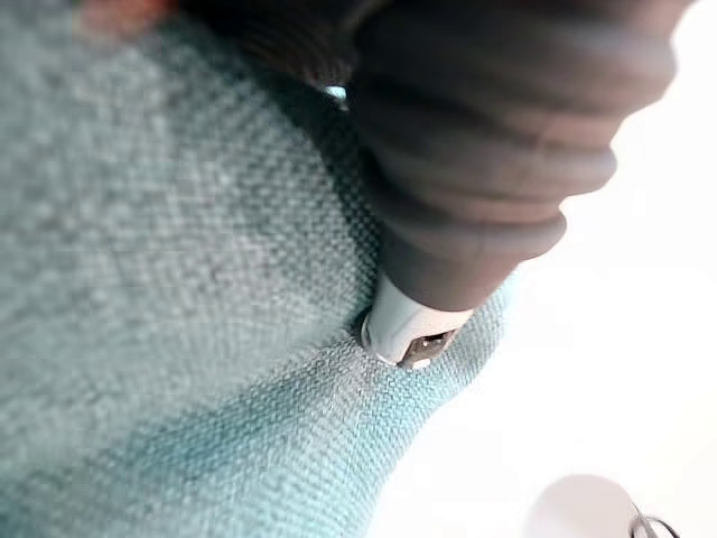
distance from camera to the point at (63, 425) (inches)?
Around 2.6in.
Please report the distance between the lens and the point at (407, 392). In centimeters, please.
Somewhere near 11.2cm.
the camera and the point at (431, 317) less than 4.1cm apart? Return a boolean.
false
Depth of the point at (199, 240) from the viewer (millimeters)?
I'd estimate 65mm.
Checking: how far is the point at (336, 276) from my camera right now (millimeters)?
That's 86mm.
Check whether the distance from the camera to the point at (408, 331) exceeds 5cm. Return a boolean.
true
